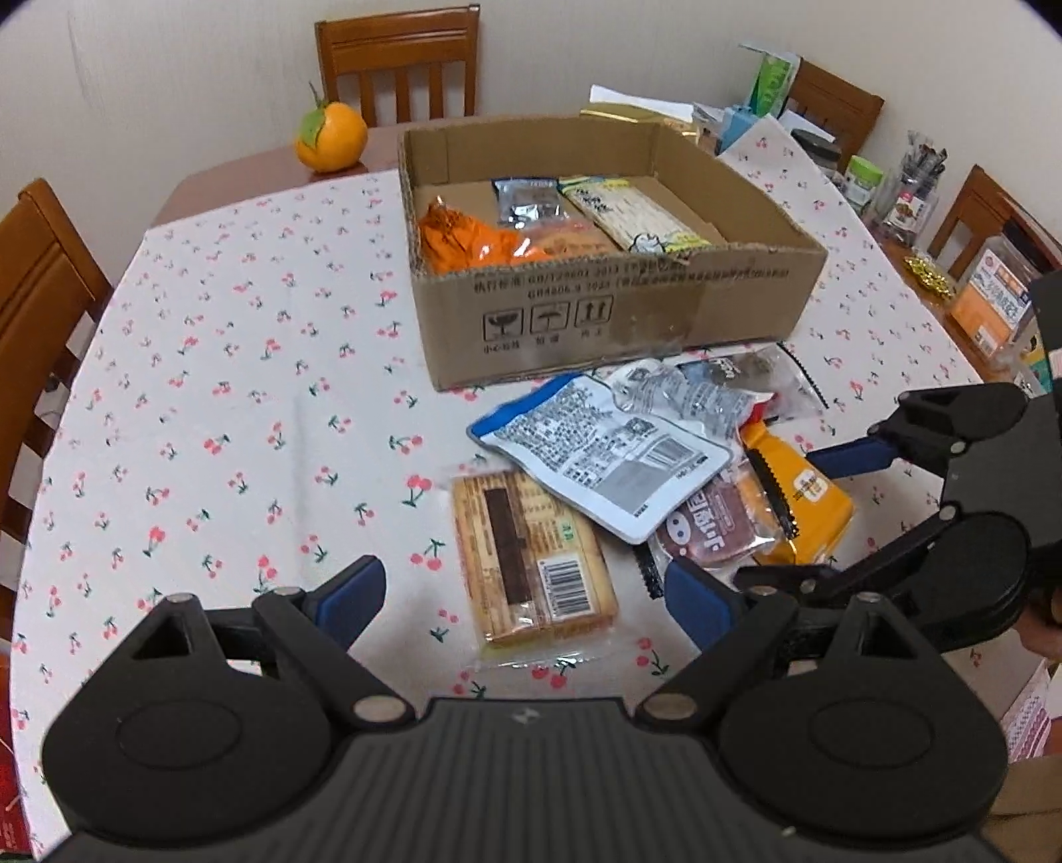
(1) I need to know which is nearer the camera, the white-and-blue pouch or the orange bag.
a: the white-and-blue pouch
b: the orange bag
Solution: a: the white-and-blue pouch
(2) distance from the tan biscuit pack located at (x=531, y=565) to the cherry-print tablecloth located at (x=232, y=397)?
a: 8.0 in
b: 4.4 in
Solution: a: 8.0 in
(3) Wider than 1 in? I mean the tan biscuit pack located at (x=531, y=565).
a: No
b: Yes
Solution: b: Yes
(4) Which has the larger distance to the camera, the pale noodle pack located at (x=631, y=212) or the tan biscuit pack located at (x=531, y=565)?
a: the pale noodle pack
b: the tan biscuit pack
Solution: a: the pale noodle pack
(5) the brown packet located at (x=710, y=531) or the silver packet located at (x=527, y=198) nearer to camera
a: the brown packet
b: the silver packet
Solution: a: the brown packet
